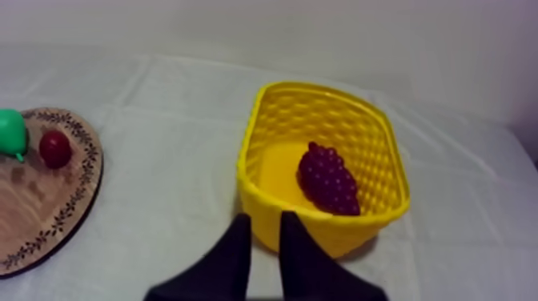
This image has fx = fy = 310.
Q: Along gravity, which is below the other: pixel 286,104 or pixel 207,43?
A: Pixel 207,43
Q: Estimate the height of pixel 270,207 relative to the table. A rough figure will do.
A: 4 inches
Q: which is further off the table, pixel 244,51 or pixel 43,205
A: Pixel 244,51
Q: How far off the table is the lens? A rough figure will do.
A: 13 inches
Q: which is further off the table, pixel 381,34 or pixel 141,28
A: Pixel 381,34
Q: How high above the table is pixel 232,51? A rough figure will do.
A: 1 inch
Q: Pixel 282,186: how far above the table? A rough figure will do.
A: 0 inches
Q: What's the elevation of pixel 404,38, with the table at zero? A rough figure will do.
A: 5 inches
